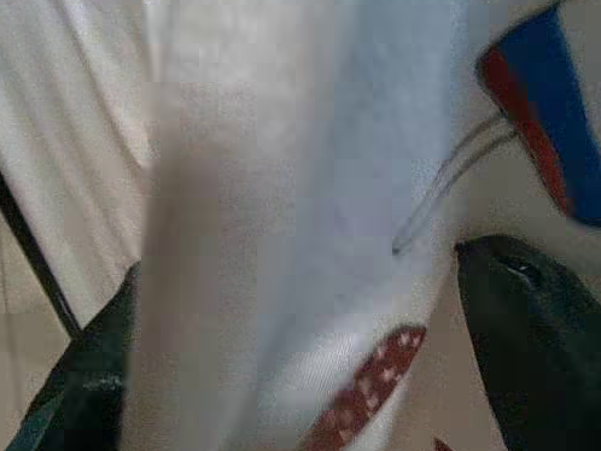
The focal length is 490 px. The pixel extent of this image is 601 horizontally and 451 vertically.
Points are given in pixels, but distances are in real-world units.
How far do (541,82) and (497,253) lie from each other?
0.030 m

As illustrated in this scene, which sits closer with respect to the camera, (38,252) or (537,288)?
(537,288)

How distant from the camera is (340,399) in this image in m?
0.098

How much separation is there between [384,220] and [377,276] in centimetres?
1.2

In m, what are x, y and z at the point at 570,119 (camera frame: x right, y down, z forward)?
(0.040, -0.016, 0.072)

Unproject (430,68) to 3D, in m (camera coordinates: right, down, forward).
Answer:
(0.020, -0.024, 0.074)

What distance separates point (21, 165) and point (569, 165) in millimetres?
715

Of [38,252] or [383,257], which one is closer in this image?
[383,257]

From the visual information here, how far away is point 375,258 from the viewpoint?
8.7cm

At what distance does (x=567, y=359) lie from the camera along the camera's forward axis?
6.6 centimetres

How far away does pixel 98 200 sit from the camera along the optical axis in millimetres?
691

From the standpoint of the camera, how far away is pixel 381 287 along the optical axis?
3.62 inches

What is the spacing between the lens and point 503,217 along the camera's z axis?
0.293ft

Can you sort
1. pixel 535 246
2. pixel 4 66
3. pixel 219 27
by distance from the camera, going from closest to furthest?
pixel 219 27, pixel 535 246, pixel 4 66

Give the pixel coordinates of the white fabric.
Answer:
(296,230)

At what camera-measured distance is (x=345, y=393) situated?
9.9 cm

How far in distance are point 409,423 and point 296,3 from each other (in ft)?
0.332

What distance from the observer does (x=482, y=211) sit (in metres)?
0.091
